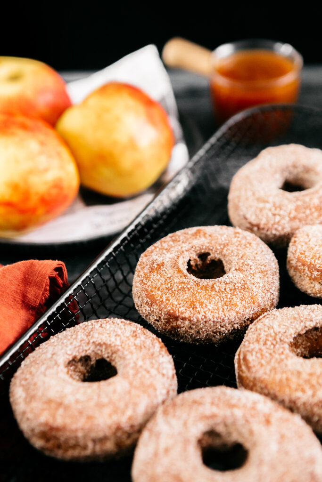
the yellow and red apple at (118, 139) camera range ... 0.501 m.
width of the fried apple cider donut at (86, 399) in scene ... 0.085 m.
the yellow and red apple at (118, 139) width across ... 0.076 m.
